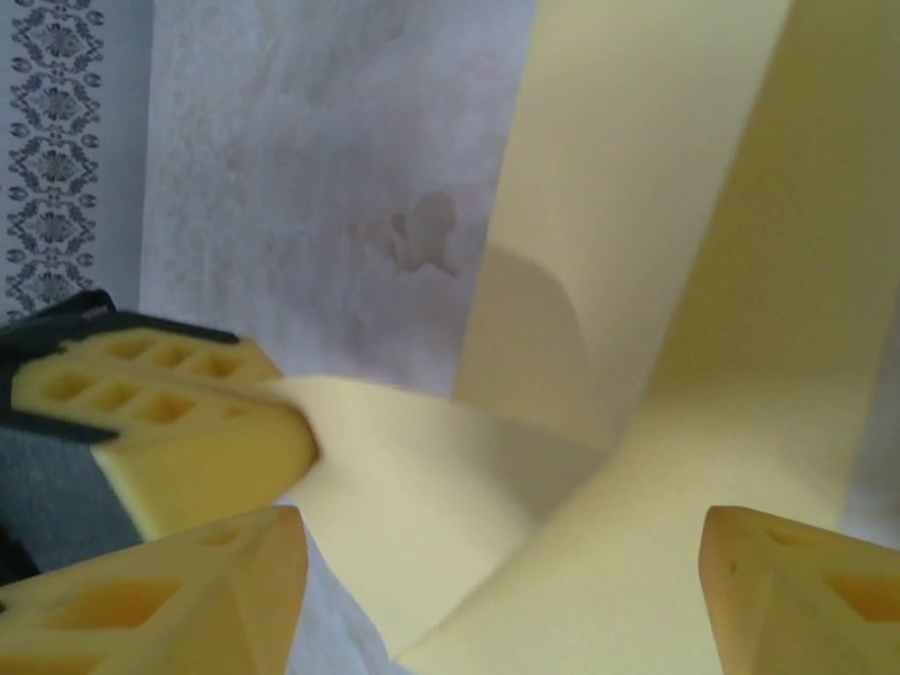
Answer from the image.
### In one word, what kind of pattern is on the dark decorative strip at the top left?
Floral

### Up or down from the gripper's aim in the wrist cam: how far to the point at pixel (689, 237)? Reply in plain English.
Shift 3.0cm up to line up.

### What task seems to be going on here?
A gripper seems to be folding or unfolding a yellow sheet.

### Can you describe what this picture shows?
A yellow gripper finger on the left holds the edge of a folded yellow sheet over a pale, stained surface, with two more yellow gripper fingers at the bottom of the view.

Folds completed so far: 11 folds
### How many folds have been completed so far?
So far, 11 folds have been completed.

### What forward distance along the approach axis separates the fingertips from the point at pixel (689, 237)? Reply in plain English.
The point at pixel (689, 237): 5.1cm.

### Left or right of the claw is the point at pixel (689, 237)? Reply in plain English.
Right!

